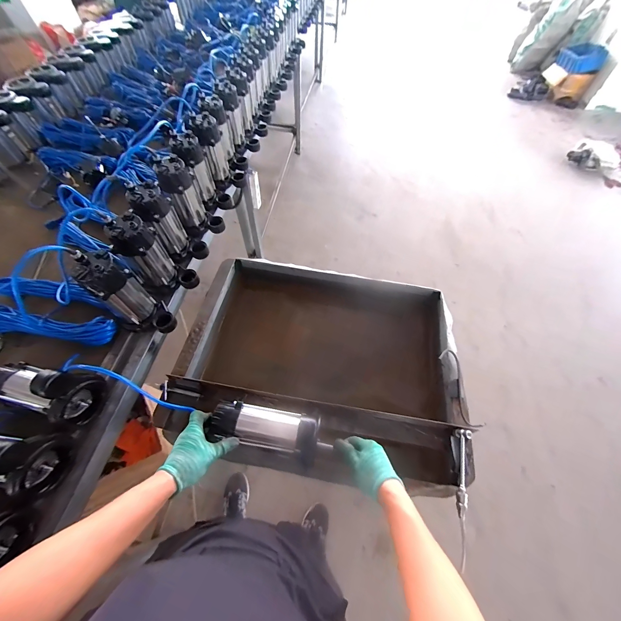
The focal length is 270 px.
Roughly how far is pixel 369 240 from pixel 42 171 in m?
1.88

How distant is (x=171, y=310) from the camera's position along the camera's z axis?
86.0cm

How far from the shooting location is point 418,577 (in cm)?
37.0

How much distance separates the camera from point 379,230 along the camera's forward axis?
2.20 meters

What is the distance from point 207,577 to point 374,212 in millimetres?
2386

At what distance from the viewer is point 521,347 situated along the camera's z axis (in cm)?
170.6

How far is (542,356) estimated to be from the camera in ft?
5.42

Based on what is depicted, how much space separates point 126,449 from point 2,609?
1231 mm

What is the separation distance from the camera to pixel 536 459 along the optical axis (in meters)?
1.32

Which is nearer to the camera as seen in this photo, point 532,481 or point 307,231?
point 532,481

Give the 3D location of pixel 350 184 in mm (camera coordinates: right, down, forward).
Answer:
(367, -1161, 2507)

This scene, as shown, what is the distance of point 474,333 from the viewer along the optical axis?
5.970ft

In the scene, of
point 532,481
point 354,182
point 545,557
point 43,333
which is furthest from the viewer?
point 354,182

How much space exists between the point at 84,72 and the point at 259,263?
5.035 feet

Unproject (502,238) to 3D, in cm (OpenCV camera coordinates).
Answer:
(153.0, -57.3, 216.8)

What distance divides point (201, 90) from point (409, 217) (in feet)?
5.89

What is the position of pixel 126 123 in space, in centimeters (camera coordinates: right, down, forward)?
(-92.9, -94.8, 137.6)

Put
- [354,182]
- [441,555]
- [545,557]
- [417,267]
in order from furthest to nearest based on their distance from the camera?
[354,182]
[417,267]
[545,557]
[441,555]

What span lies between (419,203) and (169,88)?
6.510 ft

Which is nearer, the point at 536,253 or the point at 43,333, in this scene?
the point at 43,333

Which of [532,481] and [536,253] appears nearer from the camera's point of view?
[532,481]

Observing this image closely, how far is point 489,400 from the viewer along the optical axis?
154.2 centimetres

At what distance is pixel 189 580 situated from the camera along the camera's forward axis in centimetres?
30.9
